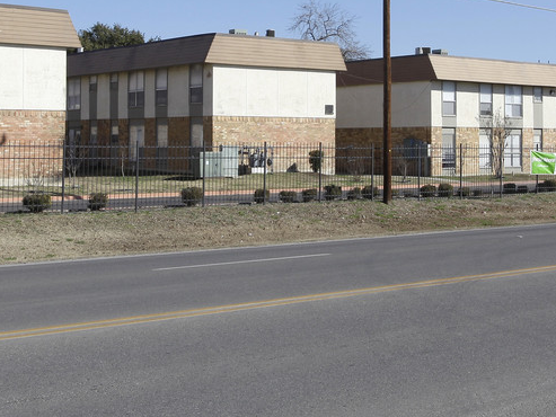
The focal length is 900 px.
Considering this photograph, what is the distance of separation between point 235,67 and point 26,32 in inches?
434

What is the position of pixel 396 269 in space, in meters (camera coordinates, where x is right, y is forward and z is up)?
(1.85, 14.33, -0.95)

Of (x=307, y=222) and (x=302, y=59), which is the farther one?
(x=302, y=59)

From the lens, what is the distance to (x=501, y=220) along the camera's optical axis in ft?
87.6

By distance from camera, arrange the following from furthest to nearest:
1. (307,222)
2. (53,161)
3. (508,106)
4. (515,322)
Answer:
(508,106) > (53,161) > (307,222) > (515,322)

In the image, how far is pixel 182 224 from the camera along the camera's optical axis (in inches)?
890

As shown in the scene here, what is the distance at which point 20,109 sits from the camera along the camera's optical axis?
35.8 m

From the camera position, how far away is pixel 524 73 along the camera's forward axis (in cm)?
5317

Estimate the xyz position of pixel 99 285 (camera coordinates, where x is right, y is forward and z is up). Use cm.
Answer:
(-254, 1283, -110)

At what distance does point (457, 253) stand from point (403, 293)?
18.1ft

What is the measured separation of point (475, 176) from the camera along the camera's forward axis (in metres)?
47.4

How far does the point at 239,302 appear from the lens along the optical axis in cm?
1108

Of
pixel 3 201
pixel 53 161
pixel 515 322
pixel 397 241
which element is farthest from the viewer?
pixel 53 161

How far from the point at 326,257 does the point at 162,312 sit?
20.9 ft

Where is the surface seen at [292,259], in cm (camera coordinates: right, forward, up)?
(25, 1606, -90)

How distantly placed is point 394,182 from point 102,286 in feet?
103

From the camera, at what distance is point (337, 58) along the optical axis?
4667cm

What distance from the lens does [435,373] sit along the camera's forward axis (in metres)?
7.59

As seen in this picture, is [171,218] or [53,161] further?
[53,161]

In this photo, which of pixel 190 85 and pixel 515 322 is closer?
pixel 515 322

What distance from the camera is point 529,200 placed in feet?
104

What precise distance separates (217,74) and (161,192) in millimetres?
13308

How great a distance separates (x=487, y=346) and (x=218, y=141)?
114 feet
